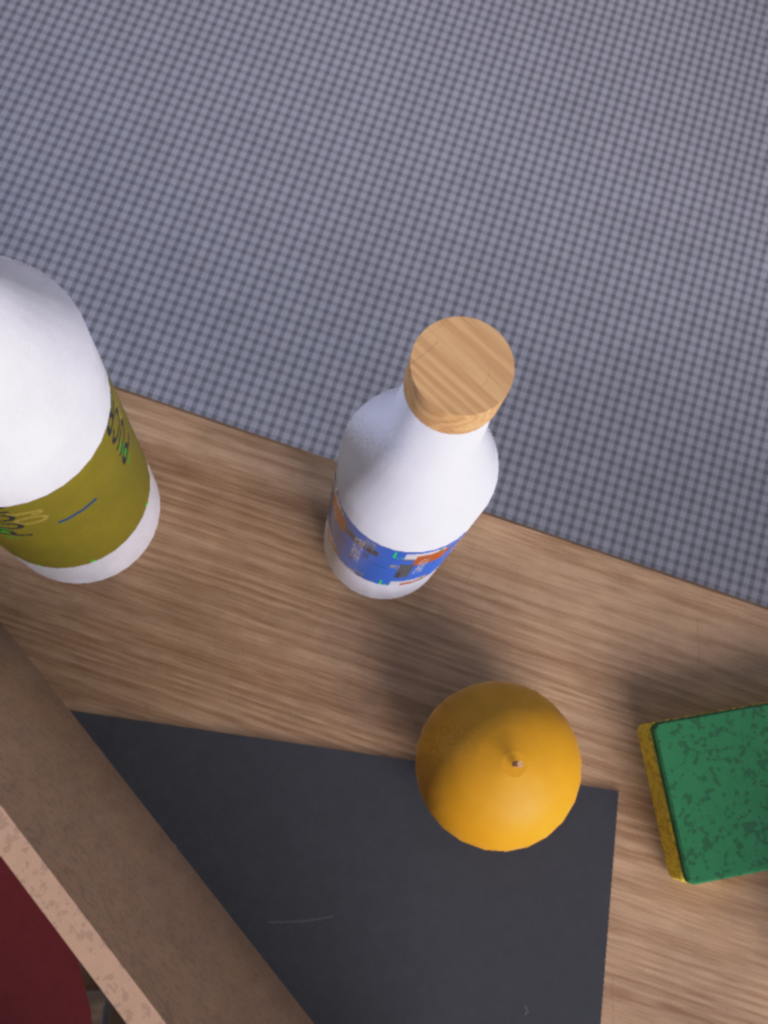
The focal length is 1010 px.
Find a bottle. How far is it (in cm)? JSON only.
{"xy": [419, 461], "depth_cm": 32.6}
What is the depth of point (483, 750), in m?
0.420
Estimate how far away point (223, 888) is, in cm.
45.9
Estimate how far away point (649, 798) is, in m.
0.489
